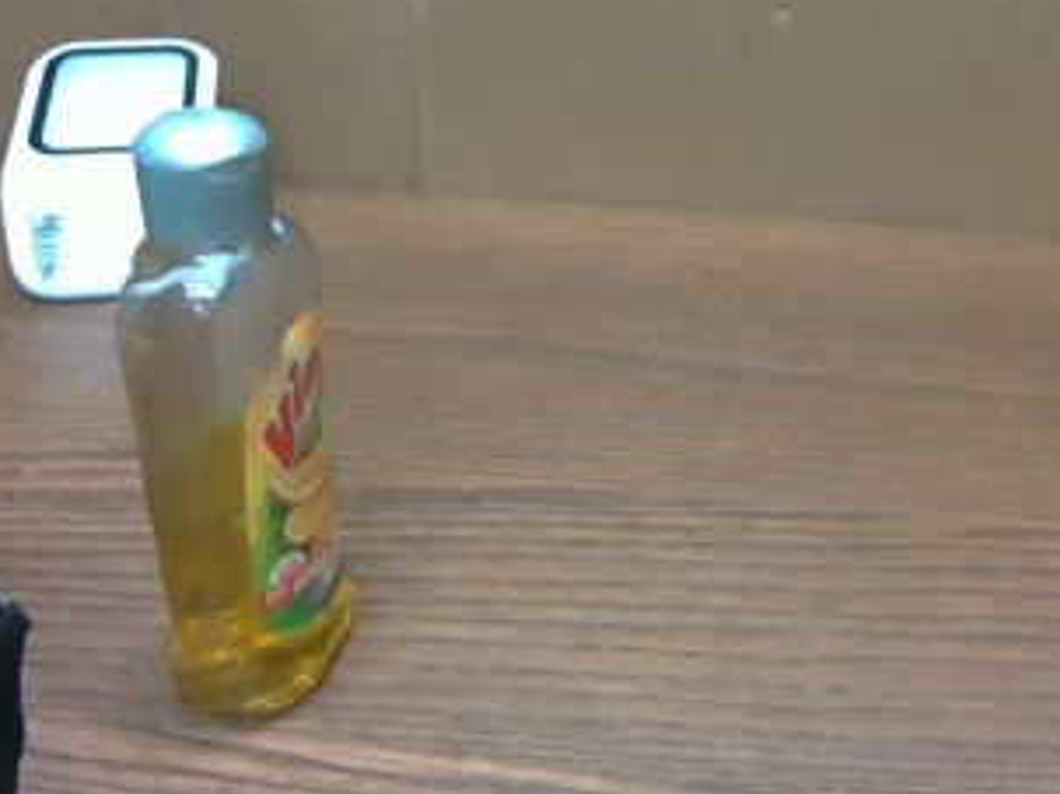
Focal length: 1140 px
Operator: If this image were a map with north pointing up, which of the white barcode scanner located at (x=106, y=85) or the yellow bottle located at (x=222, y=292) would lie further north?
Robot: the white barcode scanner
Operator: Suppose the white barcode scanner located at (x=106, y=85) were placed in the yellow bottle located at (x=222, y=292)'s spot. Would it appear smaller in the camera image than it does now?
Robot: no
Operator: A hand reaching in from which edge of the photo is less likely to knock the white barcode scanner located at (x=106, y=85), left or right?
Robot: right
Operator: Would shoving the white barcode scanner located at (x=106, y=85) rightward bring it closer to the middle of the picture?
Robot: yes
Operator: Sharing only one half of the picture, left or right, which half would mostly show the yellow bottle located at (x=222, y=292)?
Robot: left
